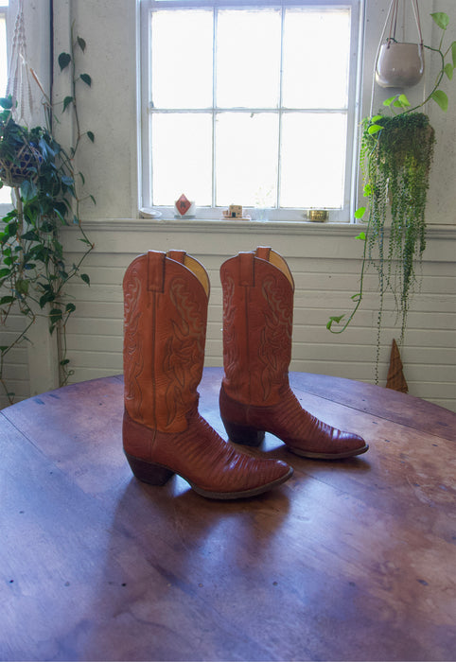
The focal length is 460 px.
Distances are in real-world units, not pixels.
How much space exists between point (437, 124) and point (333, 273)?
2.79 feet

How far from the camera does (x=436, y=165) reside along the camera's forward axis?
2242 millimetres

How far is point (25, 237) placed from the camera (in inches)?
88.0

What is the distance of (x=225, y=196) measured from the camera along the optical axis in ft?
8.25

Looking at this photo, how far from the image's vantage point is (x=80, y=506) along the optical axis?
0.77 meters

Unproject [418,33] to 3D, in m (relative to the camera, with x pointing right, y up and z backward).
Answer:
(0.89, 1.39, -2.17)

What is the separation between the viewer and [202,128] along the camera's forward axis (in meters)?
2.46

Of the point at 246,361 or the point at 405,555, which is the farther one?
the point at 246,361

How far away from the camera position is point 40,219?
2318mm

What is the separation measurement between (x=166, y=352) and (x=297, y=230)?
5.35 ft

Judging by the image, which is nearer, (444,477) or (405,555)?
(405,555)

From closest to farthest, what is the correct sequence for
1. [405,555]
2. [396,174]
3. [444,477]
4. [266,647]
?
[266,647] → [405,555] → [444,477] → [396,174]

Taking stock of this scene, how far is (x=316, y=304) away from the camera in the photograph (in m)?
2.41

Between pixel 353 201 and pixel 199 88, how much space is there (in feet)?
3.29

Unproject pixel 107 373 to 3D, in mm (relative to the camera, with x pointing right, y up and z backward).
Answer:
(-663, -231, -2555)

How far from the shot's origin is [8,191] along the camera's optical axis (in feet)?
8.75

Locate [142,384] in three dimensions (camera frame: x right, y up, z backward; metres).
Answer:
(-0.16, -0.10, -0.88)

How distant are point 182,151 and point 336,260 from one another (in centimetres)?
101

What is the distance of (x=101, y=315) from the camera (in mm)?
2510

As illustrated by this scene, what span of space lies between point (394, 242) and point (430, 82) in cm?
77

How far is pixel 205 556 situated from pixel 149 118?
2343 millimetres

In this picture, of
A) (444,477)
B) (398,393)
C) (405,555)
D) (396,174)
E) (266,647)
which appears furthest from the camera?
(396,174)

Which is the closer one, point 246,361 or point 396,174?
point 246,361
